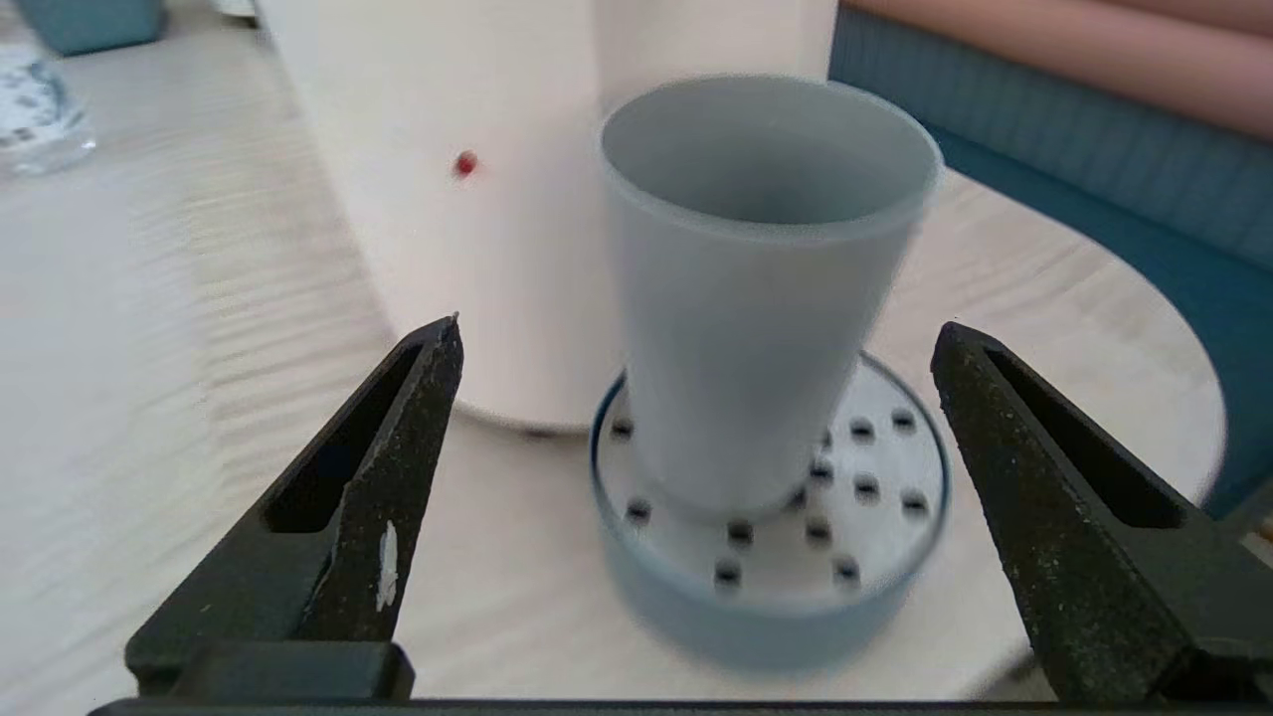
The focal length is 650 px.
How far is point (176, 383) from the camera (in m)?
0.359
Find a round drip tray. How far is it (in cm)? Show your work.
Location: (771, 590)
Edges: (605, 532), (946, 500)
Apparent size = √((946 - 605)² + (532 - 500)²) = 342 px
Real size ≈ 12.0 cm
Depth = focal length × real size / apparent size = 650 × 12.0 / 342 = 22.8 cm
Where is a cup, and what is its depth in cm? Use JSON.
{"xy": [776, 170], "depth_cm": 19.6}
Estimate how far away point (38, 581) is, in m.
0.271
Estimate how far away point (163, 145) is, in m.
0.570
